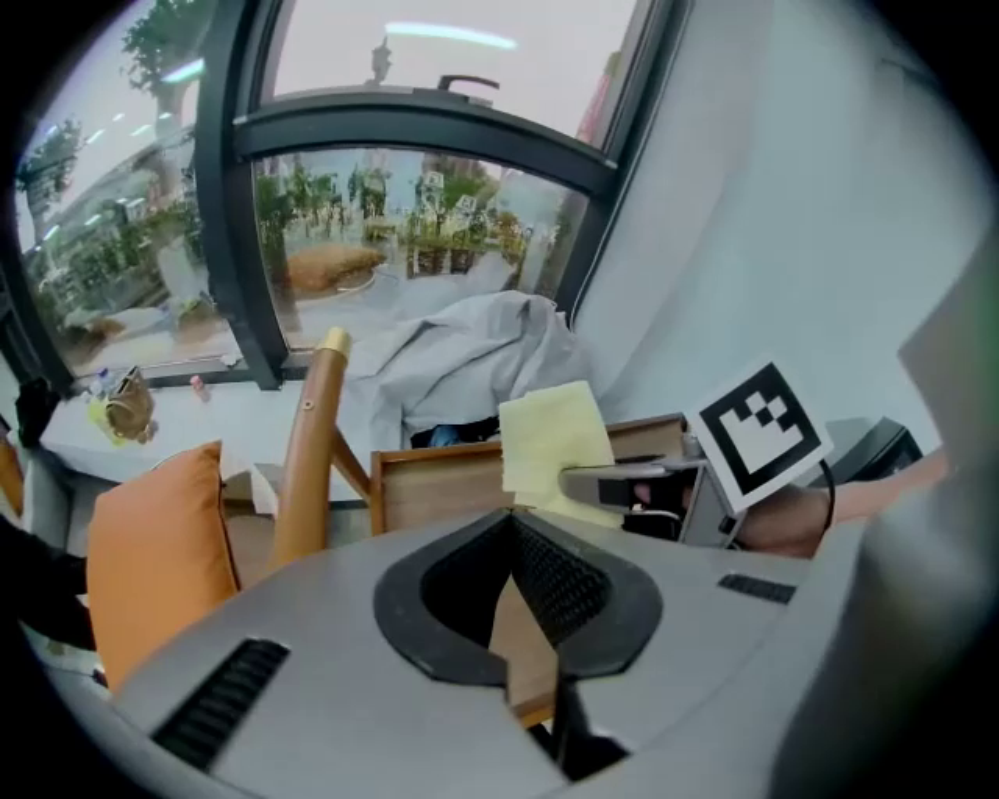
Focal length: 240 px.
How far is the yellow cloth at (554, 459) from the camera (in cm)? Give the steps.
Actual span ≈ 9.8 cm
Opposite edges: (505, 466), (612, 452)
Span in pixels = √((612 - 505)² + (466 - 452)²) = 108 px
Distance from the camera = focal length · actual span / span in pixels = 240 · 9.8 / 108 = 21.8 cm
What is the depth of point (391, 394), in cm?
48.2
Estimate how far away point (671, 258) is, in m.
0.375
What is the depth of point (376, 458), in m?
0.231
